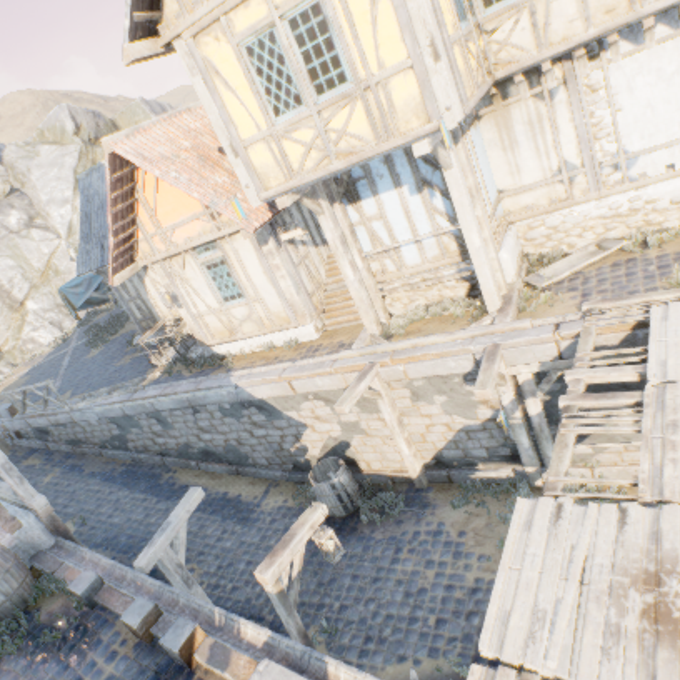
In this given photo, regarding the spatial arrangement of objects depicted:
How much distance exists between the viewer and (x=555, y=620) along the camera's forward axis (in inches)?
201

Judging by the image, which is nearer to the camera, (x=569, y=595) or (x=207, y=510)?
(x=569, y=595)

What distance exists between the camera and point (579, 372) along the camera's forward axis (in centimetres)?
826

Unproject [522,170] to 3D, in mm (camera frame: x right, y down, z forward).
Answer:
(3819, -3567, 11907)

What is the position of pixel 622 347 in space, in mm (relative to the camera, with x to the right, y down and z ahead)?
(4576, 149, 9174)

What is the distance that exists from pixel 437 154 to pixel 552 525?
20.3ft

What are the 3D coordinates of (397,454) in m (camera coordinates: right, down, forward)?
(1.30, 2.70, 12.54)

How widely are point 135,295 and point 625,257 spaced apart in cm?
1537

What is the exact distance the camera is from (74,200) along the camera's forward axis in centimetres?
3818

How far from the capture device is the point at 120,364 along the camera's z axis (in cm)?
1939

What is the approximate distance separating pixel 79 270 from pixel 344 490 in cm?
1284

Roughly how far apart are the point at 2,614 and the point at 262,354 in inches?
325

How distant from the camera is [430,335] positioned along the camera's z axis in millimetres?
11035

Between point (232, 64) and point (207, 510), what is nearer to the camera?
point (232, 64)

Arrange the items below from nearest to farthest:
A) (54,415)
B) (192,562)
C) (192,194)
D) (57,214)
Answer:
(192,194) < (192,562) < (54,415) < (57,214)

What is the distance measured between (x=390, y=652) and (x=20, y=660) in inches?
238

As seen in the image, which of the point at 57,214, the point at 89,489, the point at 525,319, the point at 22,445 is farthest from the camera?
the point at 57,214

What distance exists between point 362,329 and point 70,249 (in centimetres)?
3199

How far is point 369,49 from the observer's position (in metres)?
8.18

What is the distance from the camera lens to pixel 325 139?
908cm

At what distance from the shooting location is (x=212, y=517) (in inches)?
549

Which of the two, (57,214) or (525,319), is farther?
(57,214)

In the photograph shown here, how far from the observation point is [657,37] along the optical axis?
1004 centimetres
